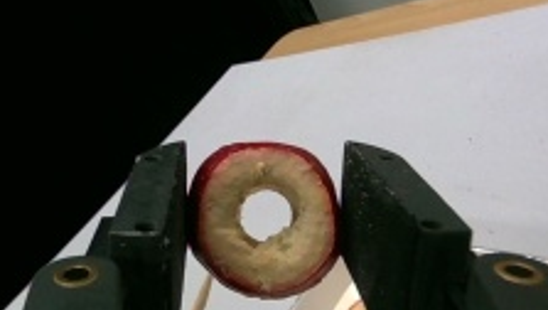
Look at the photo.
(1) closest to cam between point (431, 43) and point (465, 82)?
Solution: point (465, 82)
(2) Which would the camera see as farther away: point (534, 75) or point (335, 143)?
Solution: point (335, 143)
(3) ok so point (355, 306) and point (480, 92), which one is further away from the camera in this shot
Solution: point (480, 92)
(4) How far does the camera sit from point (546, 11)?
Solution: 37.8 cm
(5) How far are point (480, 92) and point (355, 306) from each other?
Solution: 17.6 cm
